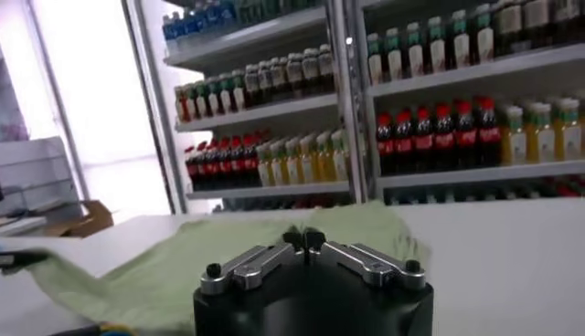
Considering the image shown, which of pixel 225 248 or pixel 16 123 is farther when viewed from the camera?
pixel 16 123

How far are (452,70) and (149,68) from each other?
2127mm

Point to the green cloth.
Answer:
[184, 264]

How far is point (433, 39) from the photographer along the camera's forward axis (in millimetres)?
1069

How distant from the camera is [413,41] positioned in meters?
1.09

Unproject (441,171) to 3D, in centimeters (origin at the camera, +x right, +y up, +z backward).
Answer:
(53.9, 0.2, -111.6)

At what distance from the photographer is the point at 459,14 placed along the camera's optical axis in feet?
3.37

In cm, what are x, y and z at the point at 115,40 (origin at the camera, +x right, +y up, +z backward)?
(-142.4, 103.5, -237.3)

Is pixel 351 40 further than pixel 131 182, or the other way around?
pixel 131 182

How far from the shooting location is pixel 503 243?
46.0cm

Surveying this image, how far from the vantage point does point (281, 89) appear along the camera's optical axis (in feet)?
4.39

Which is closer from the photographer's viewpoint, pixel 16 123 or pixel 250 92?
pixel 250 92

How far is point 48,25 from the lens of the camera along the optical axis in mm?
2609

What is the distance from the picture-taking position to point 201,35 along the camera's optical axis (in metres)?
1.45

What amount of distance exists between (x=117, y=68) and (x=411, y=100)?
229.6cm

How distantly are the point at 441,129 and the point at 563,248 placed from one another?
0.73 metres

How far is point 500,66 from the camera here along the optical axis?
96.8 centimetres

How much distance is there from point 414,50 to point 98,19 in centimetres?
250.8
